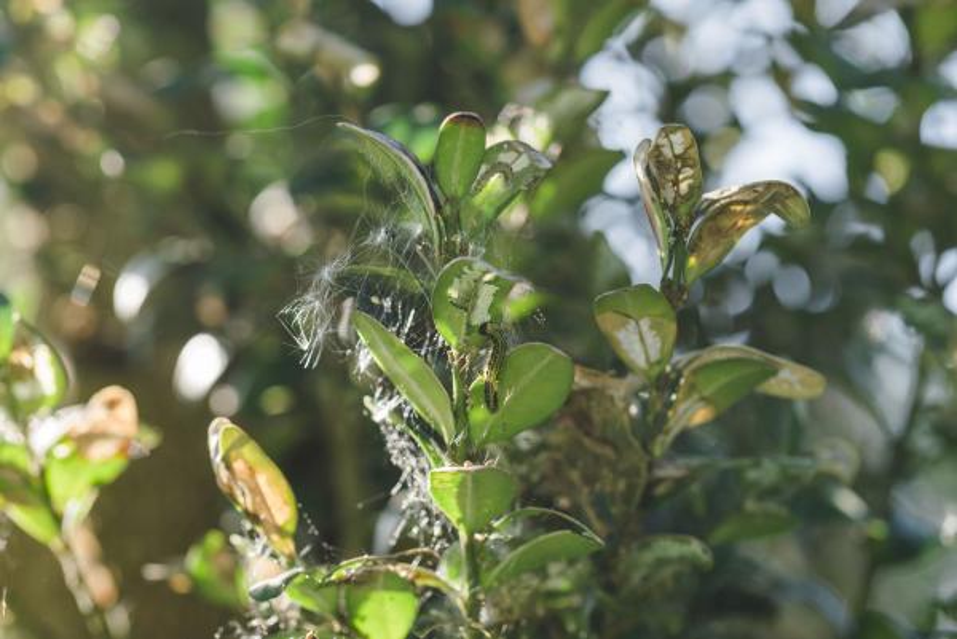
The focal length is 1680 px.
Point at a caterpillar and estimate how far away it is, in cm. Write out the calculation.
Position in the image: (493, 364)
Edge pixels: (492, 411), (493, 325)
Span in pixels = √((493 - 492)² + (411 - 325)²) = 86 px
Real span ≈ 1.3 cm
Distance = focal length × real span / span in pixels = 1680 × 1.3 / 86 = 25.4 cm
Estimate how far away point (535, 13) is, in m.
0.39
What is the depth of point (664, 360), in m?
0.27
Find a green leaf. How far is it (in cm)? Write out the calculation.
Position in the image: (775, 384)
Edge pixels: (686, 356), (823, 388)
Span in pixels = √((823 - 686)² + (388 - 356)²) = 141 px
Real span ≈ 2.4 cm
Distance = focal length × real span / span in pixels = 1680 × 2.4 / 141 = 28.6 cm
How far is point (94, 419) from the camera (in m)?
0.31
